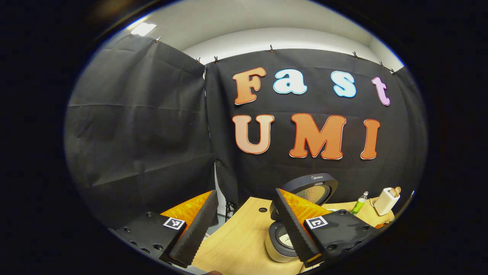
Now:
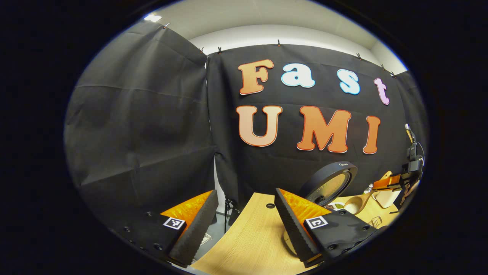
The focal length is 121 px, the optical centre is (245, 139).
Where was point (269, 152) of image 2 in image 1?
[263, 160]
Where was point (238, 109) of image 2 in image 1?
[233, 118]
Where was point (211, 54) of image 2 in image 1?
[209, 63]
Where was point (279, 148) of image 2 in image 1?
[273, 155]
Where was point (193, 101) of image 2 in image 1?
[192, 112]
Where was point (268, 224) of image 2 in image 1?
[256, 227]
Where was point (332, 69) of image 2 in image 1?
[326, 72]
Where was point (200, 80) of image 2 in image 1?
[199, 90]
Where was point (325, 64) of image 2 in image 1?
[318, 67]
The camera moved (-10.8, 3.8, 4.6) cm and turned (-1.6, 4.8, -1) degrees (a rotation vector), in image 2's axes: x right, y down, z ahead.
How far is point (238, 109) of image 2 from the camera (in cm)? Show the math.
Same point in image 1: (233, 118)
Lens distortion: too large to triangulate
Depth ≈ 88.4 cm
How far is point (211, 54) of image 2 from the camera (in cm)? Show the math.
Same point in image 1: (209, 63)
Lens distortion: too large to triangulate
Depth ≈ 87.5 cm
